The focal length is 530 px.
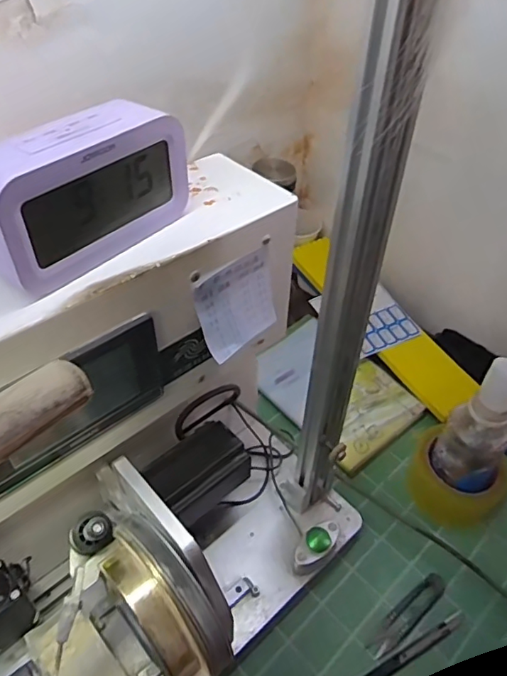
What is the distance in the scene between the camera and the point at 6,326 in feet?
0.982

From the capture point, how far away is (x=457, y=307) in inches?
29.20

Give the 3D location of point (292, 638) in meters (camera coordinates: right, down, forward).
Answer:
(0.037, 0.282, 0.508)

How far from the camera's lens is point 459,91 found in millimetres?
589

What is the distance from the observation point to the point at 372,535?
0.570 m

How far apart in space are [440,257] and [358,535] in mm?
383

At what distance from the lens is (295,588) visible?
52.0 centimetres

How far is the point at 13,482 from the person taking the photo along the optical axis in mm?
350

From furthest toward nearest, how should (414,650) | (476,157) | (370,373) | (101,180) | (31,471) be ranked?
(370,373) > (476,157) > (414,650) > (31,471) > (101,180)

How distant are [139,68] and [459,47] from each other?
34.0 centimetres

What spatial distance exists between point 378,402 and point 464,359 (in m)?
0.144

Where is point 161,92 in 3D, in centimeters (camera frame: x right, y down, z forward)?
(-9.7, -25.9, 55.3)

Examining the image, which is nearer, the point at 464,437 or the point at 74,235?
the point at 74,235

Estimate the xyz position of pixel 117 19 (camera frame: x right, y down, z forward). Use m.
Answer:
(-0.130, -0.304, 0.497)

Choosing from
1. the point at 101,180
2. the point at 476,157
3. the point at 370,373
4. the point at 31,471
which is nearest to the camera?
the point at 101,180

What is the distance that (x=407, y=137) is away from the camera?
303 mm

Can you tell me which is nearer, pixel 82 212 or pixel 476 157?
pixel 82 212

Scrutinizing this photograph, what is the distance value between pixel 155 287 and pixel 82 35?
0.300m

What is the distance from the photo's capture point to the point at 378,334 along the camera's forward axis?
0.725 metres

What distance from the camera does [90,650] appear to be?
460mm

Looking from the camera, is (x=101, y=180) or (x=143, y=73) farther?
(x=143, y=73)

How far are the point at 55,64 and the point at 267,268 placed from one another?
11.34 inches

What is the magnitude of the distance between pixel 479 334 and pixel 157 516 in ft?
1.800
